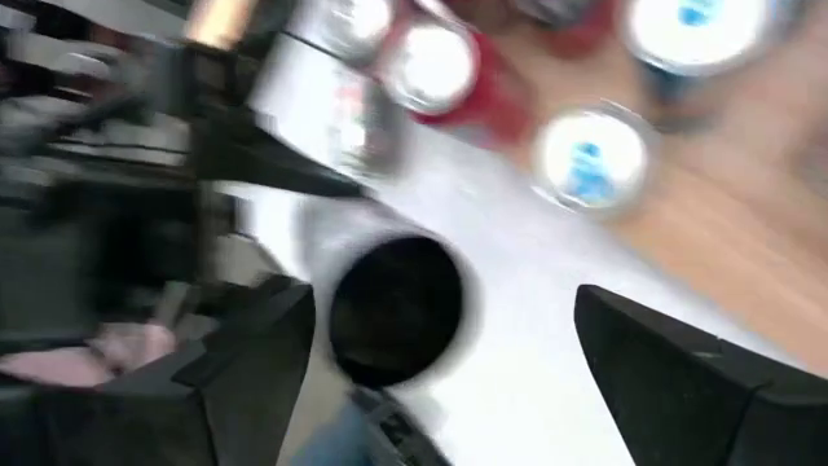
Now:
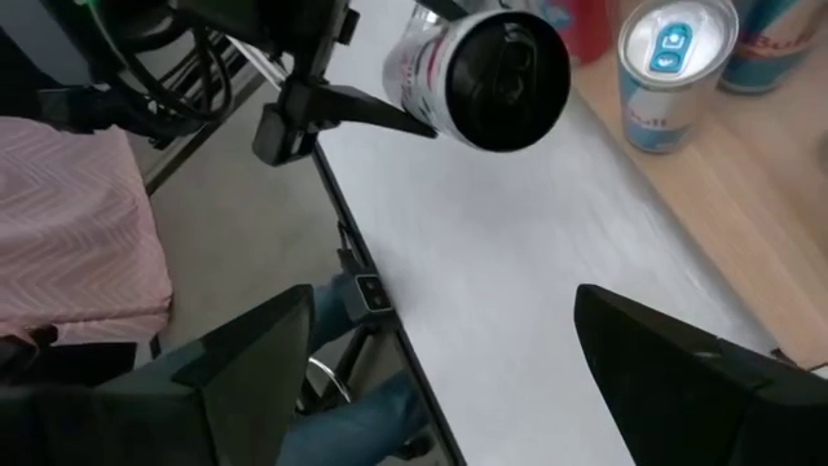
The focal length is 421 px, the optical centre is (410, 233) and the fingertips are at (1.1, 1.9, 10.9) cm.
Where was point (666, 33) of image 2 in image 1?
[578, 154]
